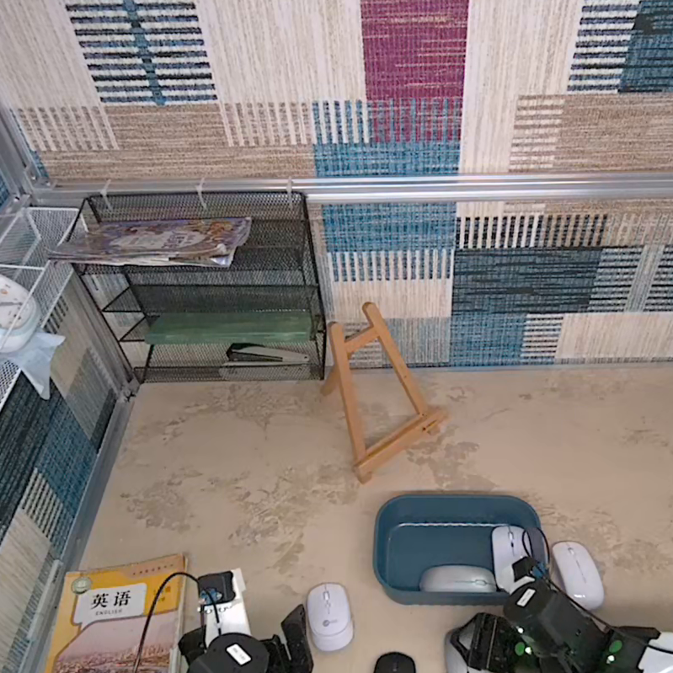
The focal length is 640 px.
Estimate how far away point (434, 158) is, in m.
0.940
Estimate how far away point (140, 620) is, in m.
0.923
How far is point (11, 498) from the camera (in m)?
0.911
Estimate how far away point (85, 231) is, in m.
0.930
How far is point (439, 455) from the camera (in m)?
1.106
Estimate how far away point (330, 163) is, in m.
0.940
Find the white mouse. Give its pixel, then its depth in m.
(328, 602), 0.909 m
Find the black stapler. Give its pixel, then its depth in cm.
(243, 353), 111.6 cm
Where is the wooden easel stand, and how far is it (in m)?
(365, 462), 1.031 m
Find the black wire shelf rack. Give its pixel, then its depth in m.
(259, 317), 1.123 m
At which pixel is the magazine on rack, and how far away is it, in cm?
(134, 241), 88.9 cm
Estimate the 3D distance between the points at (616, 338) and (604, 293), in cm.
11.4
